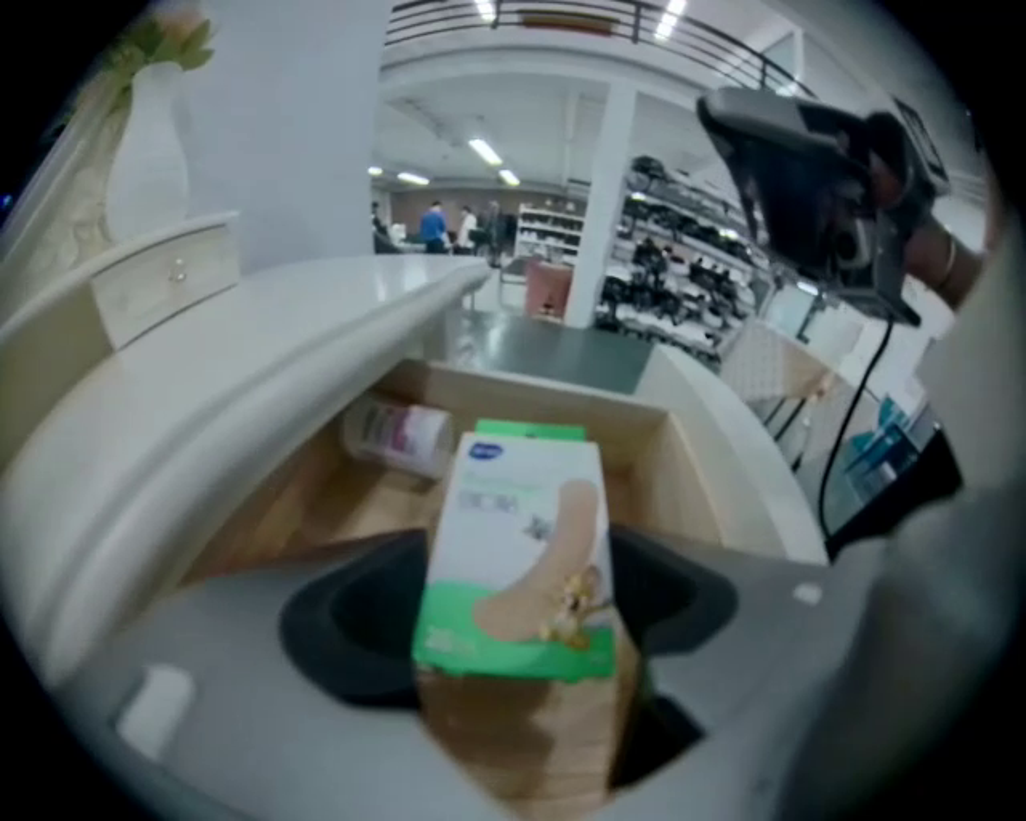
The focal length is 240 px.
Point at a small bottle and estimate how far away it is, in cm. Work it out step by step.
Location: (398, 436)
Edges: (388, 466), (403, 406)
Size in the image = √((403 − 388)² + (466 − 406)²) = 62 px
Real size ≈ 4.3 cm
Distance from the camera = focal length × real size ÷ size in the image = 240 × 4.3 ÷ 62 = 16.6 cm
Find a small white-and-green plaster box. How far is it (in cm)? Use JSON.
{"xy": [517, 554], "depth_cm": 7.8}
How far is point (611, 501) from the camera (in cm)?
18.6
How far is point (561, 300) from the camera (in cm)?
230.8
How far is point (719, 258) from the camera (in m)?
1.633
